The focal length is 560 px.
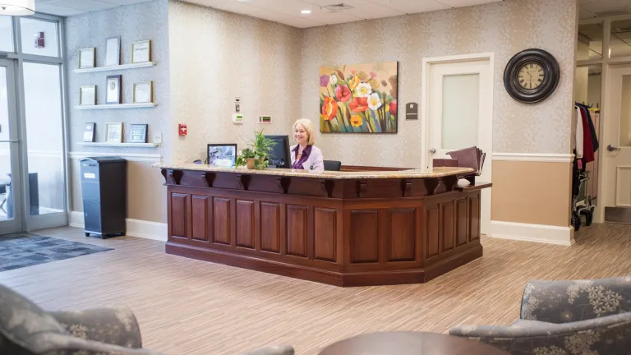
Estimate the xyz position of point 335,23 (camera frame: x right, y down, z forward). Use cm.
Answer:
(29, -224, 816)

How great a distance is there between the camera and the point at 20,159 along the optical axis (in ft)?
24.9

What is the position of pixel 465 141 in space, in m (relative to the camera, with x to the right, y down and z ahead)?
(1.99, -0.47, 7.41)

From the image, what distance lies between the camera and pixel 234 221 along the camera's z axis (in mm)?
5688

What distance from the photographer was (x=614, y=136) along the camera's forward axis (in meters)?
8.30

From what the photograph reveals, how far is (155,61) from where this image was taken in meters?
6.74

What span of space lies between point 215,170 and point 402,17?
3.65 m

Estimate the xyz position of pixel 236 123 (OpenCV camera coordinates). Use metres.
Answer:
(-1.06, -0.72, 7.46)

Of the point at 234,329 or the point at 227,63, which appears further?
the point at 227,63

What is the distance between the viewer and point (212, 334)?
3762 millimetres

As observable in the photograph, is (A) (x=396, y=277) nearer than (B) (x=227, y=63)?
Yes

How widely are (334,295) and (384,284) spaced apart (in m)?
0.54

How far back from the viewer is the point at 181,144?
22.2 feet

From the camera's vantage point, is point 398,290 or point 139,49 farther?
point 139,49

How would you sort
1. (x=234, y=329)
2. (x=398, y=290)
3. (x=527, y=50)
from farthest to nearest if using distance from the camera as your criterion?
(x=527, y=50) > (x=398, y=290) > (x=234, y=329)

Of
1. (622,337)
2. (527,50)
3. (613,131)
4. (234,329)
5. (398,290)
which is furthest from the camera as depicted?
(613,131)

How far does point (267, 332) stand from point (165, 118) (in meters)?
3.70

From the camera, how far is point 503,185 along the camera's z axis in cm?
707

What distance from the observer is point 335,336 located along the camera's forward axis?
3.73 metres

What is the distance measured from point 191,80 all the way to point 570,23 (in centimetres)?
453

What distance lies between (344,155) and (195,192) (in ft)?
9.72

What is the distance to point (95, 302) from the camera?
4.46 metres

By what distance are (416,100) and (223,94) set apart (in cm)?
260
